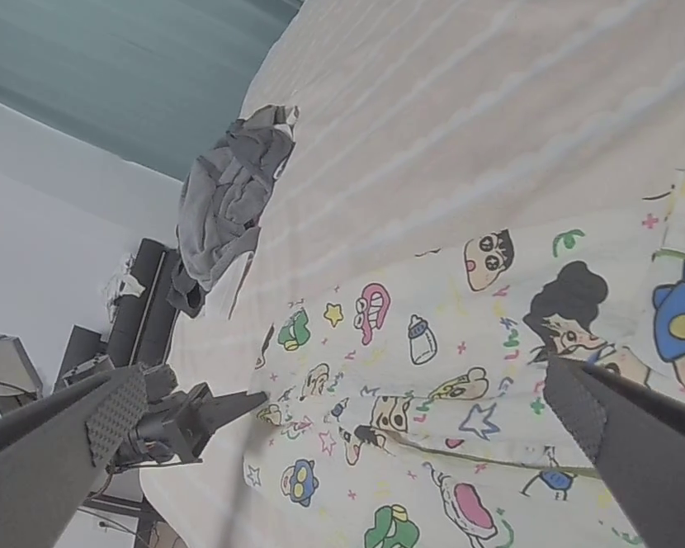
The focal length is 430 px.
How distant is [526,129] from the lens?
0.897 feet

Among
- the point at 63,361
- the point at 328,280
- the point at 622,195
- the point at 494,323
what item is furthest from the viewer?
the point at 63,361

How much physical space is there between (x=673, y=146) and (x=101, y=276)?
280.8cm

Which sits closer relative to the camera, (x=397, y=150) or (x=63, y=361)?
(x=397, y=150)

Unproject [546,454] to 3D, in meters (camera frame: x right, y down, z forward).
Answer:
(0.102, 0.096, 0.207)

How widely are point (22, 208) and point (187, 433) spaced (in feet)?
8.467

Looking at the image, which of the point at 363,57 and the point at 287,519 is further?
the point at 363,57

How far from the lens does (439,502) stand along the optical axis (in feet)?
0.807

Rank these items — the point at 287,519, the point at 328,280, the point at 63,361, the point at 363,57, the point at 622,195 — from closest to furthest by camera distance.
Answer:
the point at 622,195, the point at 287,519, the point at 328,280, the point at 363,57, the point at 63,361

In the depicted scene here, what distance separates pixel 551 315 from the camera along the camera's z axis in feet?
0.712

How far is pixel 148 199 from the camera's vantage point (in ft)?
8.491

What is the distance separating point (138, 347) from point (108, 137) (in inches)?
50.55

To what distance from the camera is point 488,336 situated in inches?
10.36

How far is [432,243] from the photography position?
0.338m

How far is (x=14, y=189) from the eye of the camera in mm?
2181

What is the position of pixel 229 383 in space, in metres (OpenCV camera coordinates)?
(-0.172, 0.174, 0.666)

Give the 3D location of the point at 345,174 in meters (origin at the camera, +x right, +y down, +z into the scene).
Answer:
(0.004, -0.122, 0.522)

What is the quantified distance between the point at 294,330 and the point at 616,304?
0.322 m

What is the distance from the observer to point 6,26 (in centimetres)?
157.0

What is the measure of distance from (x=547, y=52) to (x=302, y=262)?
38.6cm

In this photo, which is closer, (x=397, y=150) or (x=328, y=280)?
(x=397, y=150)

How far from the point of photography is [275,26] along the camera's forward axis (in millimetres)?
1551

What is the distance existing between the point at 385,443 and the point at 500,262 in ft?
0.462
